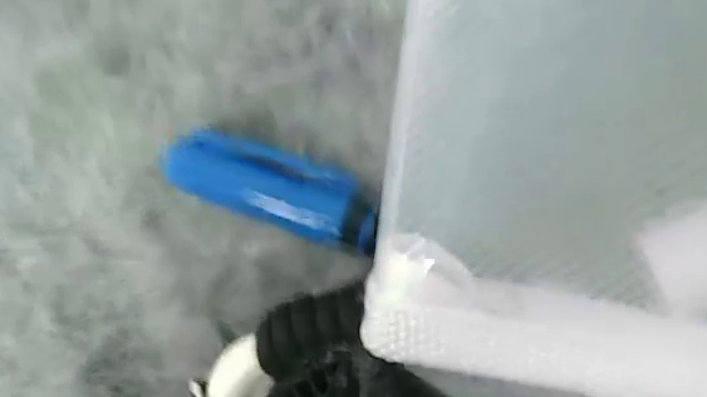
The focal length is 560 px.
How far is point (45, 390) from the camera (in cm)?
15.5
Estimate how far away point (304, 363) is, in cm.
12.5
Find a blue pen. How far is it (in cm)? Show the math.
Position in the image: (254, 179)
Opposite edges: (167, 153), (376, 220)
Size in the image = sqrt((376 - 167)^2 + (220 - 153)^2) = 219 px
Real size ≈ 4.8 cm
Distance from the camera = focal length * real size / size in the image = 560 * 4.8 / 219 = 12.3 cm
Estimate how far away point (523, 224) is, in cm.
12.2
